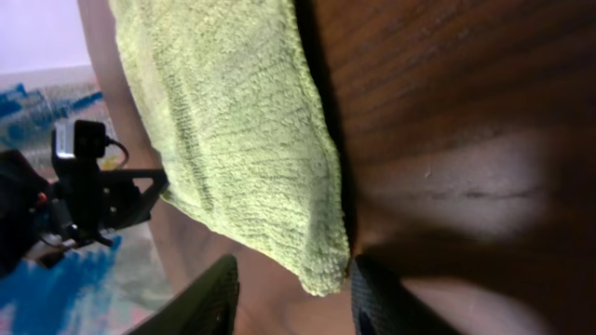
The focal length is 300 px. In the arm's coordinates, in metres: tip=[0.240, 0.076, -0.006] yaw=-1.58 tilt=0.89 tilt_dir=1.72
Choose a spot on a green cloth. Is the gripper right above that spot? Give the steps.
Green cloth: at (226, 96)
Going straight down, the gripper lands at: (313, 264)
Error right in the picture ≈ -0.062 m
Error up in the picture ≈ 0.038 m
Picture right, in the arm's axes = (cos(yaw), sin(yaw)) = (cos(-1.58), sin(-1.58)) = (-0.009, -1.000)
Picture up, in the arm's axes = (-sin(yaw), cos(yaw)) = (1.000, -0.009)
Move = error right * picture right + error up * picture up = -0.062 * (-0.009, -1.000) + 0.038 * (1.000, -0.009) = (0.039, 0.062) m
New position = tip + move = (0.240, 0.076) + (0.039, 0.062) = (0.279, 0.138) m
Distance to move = sqrt(0.039^2 + 0.062^2) = 0.073 m
Lined up (within 0.02 m)? 0.073 >= 0.02, so no
